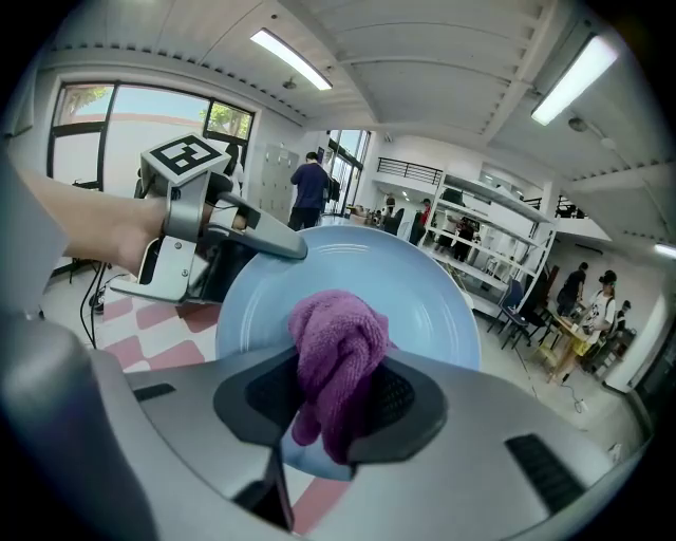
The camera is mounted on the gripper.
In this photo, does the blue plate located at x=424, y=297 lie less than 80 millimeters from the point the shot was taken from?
no
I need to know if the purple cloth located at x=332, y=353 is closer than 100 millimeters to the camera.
yes
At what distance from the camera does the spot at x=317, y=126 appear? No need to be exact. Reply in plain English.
It's 2964 millimeters away.
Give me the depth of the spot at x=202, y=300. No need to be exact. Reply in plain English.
It's about 131 millimeters away.
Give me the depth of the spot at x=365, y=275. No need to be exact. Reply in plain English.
I'd say 201 millimeters.
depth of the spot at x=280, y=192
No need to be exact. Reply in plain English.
3041 millimeters from the camera.
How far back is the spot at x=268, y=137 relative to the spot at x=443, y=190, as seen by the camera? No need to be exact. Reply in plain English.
The gap is 631 millimeters.
